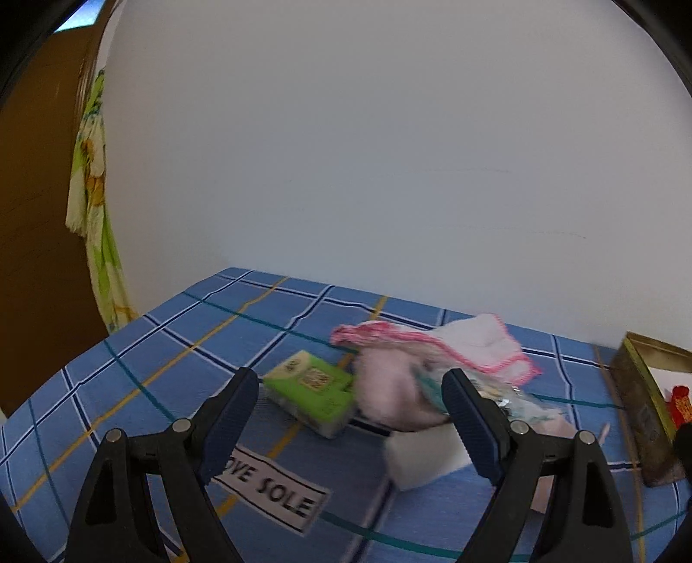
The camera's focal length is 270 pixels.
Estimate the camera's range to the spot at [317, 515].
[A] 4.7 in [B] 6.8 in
[A]
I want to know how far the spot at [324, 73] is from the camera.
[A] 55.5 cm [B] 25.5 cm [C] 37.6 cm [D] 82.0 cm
[B]
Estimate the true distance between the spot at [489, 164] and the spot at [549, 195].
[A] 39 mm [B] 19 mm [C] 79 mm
[C]
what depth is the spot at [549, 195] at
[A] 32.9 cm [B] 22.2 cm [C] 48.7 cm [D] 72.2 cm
[B]
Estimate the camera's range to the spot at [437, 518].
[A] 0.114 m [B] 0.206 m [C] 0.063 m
[A]
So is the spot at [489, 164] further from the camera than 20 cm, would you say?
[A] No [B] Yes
[B]
